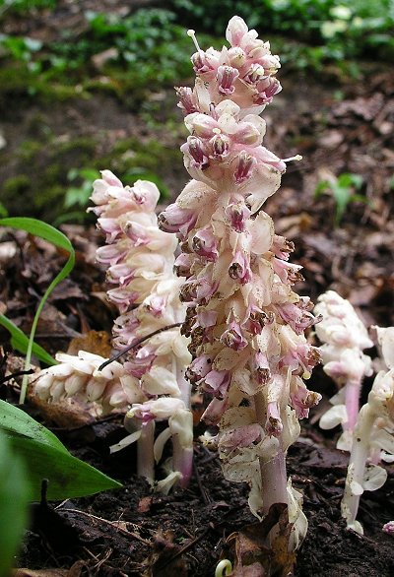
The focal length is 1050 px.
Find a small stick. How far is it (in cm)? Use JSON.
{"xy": [137, 344], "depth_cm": 32.4}
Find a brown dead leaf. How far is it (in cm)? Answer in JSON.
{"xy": [50, 572], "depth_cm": 28.2}
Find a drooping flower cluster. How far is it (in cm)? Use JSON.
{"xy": [241, 273], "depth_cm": 27.3}
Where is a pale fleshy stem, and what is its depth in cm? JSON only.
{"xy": [271, 466], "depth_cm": 29.9}
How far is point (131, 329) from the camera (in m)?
0.34
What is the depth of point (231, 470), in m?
0.30
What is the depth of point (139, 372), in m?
0.33
